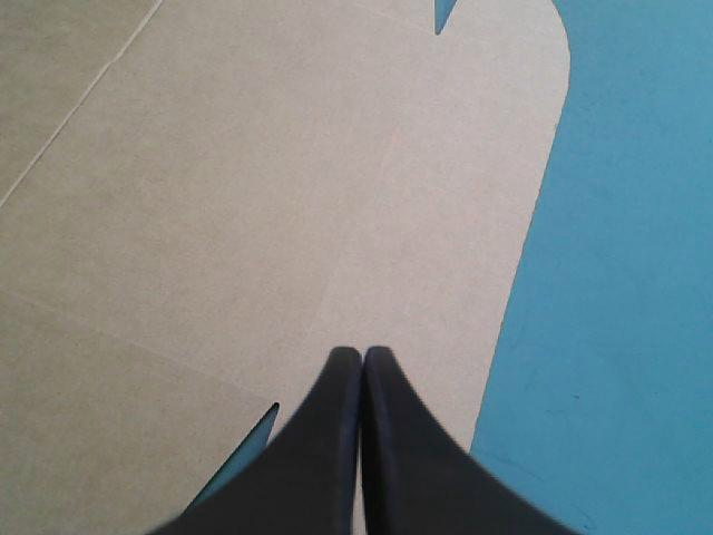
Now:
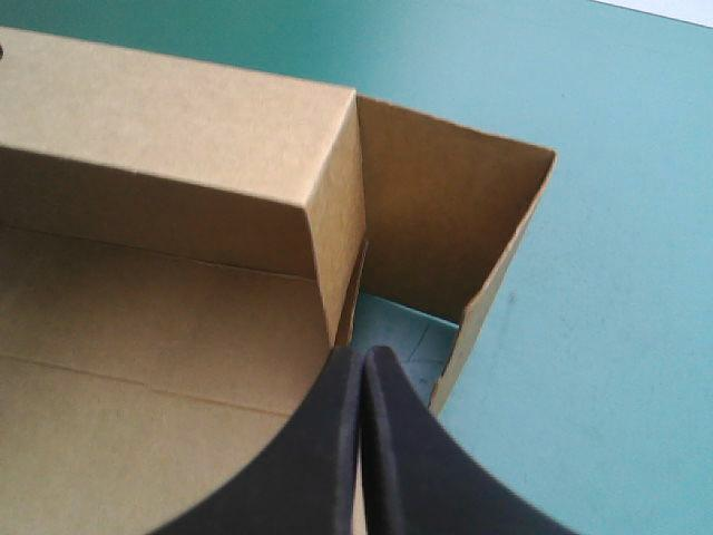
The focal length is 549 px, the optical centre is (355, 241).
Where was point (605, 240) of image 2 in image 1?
[634, 26]
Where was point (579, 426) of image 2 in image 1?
[587, 183]
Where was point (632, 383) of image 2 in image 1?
[644, 155]
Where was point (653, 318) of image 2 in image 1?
[673, 101]
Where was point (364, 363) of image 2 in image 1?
on the gripper
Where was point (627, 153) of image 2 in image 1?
out of view
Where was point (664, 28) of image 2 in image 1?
out of view
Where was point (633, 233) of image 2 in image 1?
[663, 25]
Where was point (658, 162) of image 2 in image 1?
out of view
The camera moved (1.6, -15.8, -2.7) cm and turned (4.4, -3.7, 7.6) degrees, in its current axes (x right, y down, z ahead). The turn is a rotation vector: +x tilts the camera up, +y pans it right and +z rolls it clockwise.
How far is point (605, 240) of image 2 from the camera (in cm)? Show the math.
Match in image 1: (634, 26)
Lens distortion: small
With the camera's turn undone = (634, 26) rotated by (-4.4, 3.7, -7.6) degrees = (642, 30)
Shift in y = 30 - 240 = -210 px
Pixels from centre = 30 - 241 = -211 px
Depth = (focal length * move down - pixels from centre * move ahead) / shift = (549 * (-15.8) - (-211) * (-2.7)) / (-210) = (-8674.2 - 569.7) / (-210) = -9243.9 / (-210) = 44.0 cm
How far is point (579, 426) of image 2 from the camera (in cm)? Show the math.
Match in image 1: (587, 183)
Lens distortion: small
With the camera's turn undone = (587, 183) rotated by (-4.4, 3.7, -7.6) degrees = (621, 191)
Shift in y = 191 - 426 = -235 px
Pixels from centre = 191 - 241 = -50 px
Depth = (focal length * move down - pixels from centre * move ahead) / shift = (549 * (-15.8) - (-50) * (-2.7)) / (-235) = (-8674.2 - 135) / (-235) = -8809.2 / (-235) = 37.5 cm
